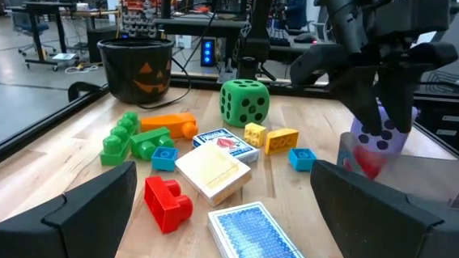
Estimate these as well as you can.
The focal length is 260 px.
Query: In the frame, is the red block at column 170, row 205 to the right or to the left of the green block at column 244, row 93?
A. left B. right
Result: A. left
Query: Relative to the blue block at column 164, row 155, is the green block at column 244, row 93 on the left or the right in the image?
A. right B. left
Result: A. right
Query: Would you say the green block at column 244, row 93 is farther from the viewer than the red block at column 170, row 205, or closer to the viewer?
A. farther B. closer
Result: A. farther
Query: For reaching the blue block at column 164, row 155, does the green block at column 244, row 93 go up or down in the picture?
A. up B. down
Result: B. down
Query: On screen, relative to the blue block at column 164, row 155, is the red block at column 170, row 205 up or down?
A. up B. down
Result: B. down
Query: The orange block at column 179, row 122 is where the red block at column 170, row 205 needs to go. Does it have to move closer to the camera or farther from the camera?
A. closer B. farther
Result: B. farther
